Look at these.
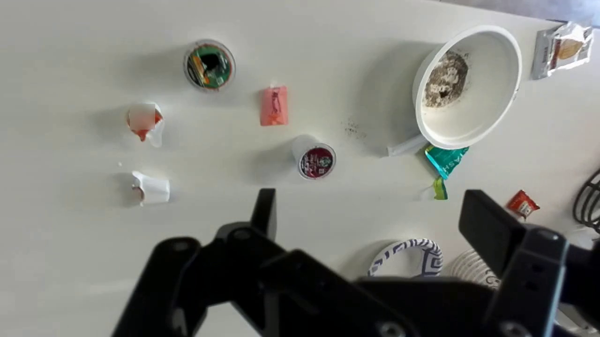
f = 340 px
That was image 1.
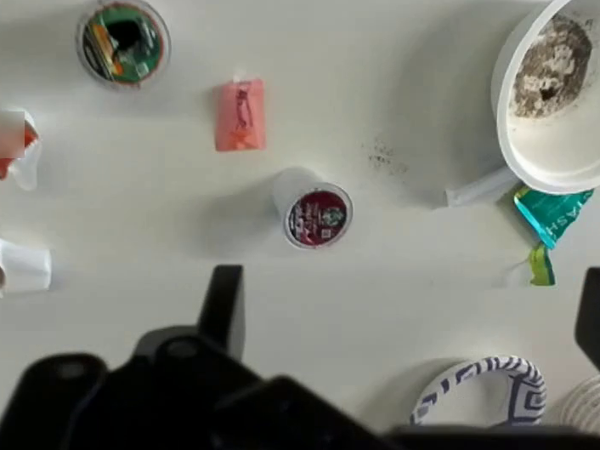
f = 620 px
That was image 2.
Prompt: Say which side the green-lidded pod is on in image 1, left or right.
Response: Left

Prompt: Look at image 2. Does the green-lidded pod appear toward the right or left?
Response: Left

